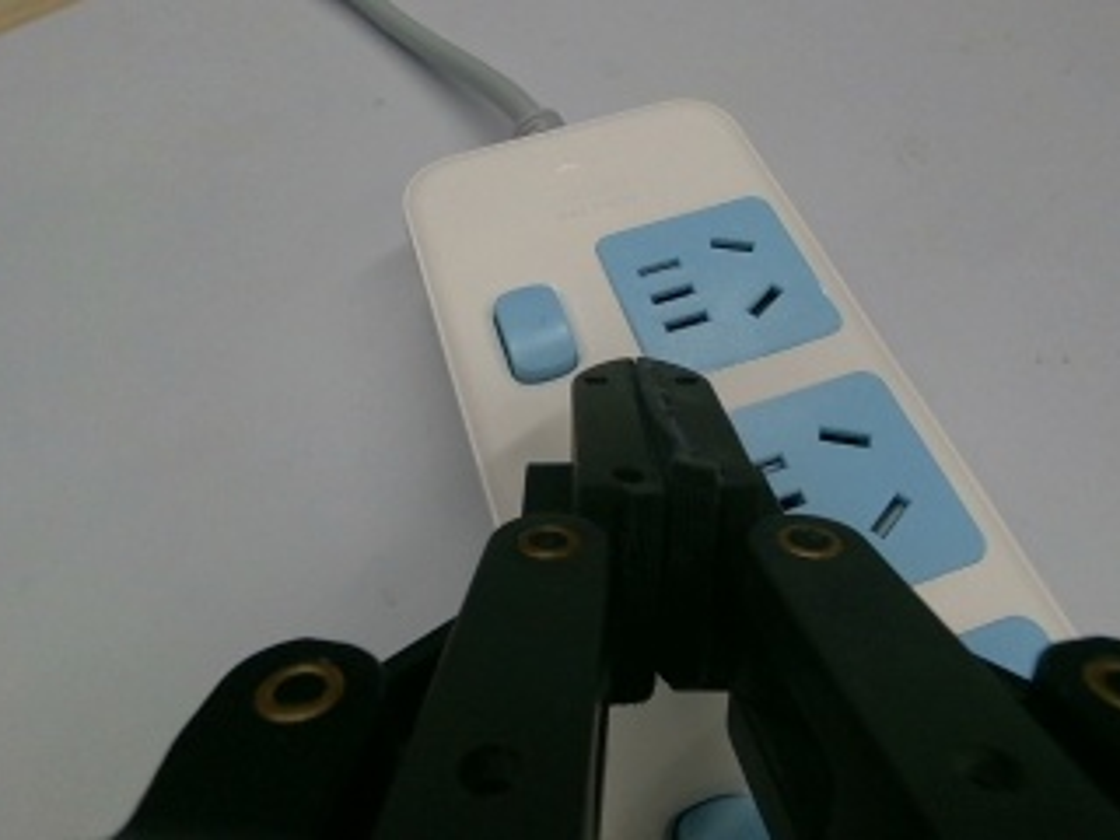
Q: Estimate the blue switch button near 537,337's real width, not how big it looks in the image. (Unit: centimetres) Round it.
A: 1
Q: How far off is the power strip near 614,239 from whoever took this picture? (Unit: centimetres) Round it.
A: 14
